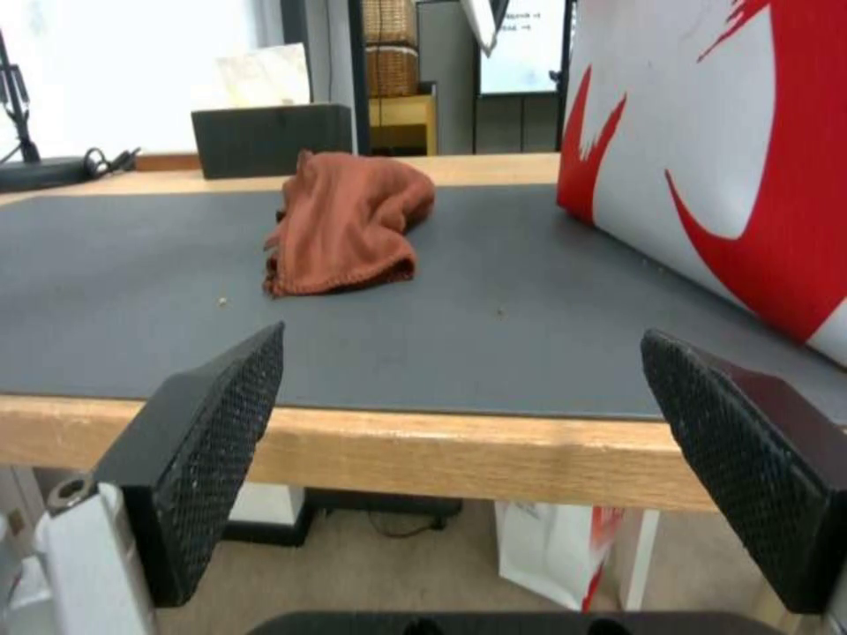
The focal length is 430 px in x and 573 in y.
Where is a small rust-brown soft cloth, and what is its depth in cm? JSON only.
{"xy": [351, 205], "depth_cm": 30.0}
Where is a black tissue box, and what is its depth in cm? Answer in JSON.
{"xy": [243, 142], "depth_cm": 66.1}
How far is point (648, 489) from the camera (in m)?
0.157
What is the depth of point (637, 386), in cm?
17.7
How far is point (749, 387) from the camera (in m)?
0.088
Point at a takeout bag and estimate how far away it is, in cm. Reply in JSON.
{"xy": [554, 548], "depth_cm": 91.3}
